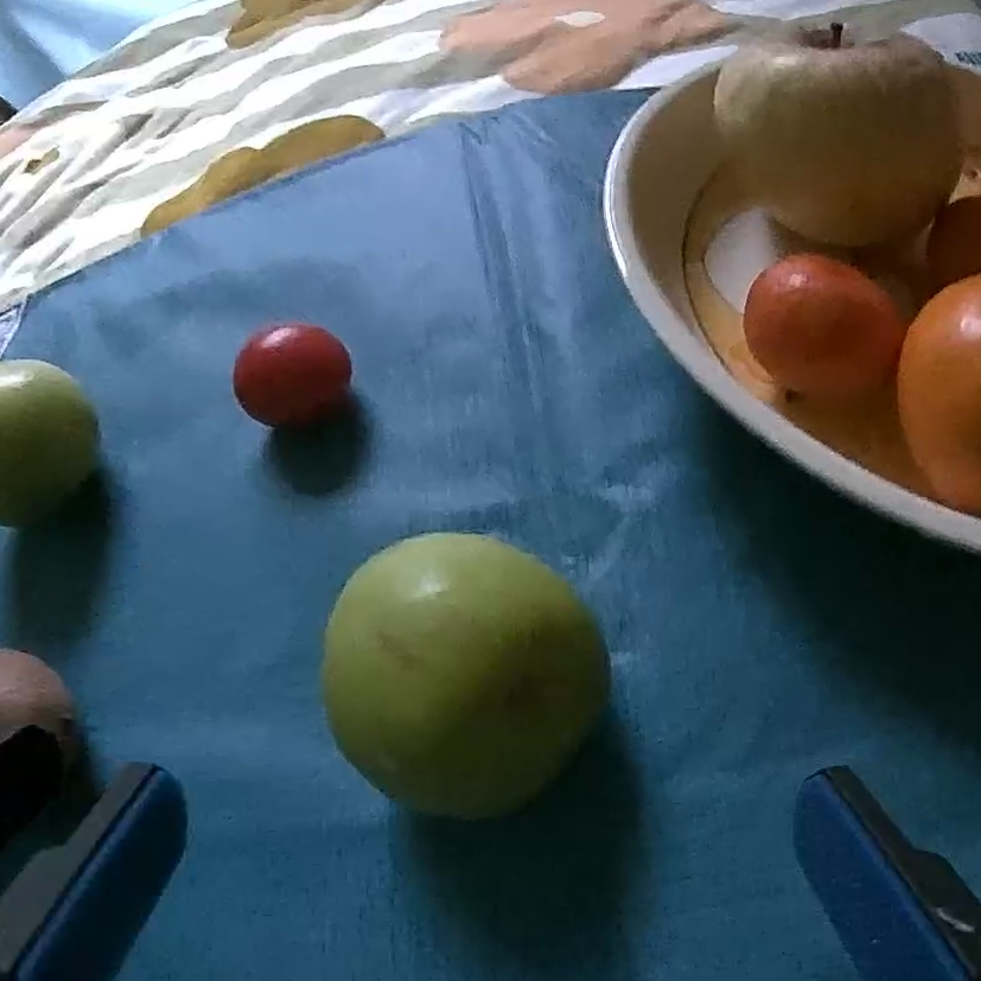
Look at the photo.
How wide do my fingers need to spread to hold the pale apple at (465, 664)?
5.0 centimetres.

Compute the depth of the pale apple at (465, 664) in camera coordinates.
11.6 centimetres.

